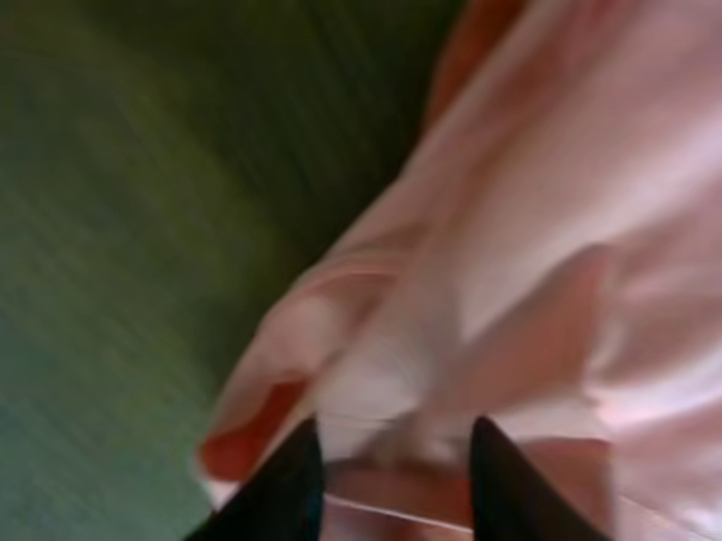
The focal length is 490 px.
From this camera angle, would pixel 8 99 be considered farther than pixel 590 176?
Yes

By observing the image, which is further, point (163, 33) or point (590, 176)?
point (163, 33)

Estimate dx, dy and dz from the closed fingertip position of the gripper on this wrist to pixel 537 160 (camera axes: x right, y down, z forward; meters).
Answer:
(0.030, -0.057, 0.004)

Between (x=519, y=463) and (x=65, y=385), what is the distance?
0.15 metres

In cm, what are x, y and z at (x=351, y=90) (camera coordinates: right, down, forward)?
(-0.3, -5.9, 16.1)

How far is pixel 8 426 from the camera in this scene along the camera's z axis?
0.524ft

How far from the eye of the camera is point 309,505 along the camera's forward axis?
0.08 metres

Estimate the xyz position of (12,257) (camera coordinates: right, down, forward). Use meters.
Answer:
(-0.104, -0.004, 0.154)

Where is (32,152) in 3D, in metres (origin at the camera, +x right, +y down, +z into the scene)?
(-0.096, -0.035, 0.151)

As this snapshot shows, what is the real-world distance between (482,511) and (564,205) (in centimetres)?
6.2

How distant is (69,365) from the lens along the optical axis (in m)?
0.16

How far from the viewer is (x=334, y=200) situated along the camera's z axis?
6.47 inches

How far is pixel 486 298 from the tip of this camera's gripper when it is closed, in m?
0.04

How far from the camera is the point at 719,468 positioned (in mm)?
114

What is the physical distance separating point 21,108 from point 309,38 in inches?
3.41

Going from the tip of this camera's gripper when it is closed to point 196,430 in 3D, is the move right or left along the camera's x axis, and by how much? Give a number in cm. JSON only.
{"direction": "left", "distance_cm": 6.1}

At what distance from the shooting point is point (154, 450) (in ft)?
0.55

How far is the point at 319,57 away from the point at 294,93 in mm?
14

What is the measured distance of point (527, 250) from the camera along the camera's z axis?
10.1cm

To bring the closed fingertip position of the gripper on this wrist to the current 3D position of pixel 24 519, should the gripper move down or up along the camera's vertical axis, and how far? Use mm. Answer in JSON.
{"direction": "down", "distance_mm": 46}

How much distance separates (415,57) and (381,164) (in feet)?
0.12

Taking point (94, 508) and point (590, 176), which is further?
point (94, 508)

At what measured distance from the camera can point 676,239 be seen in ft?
0.35

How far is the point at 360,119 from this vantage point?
0.16 metres

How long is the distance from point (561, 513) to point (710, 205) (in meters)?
0.09
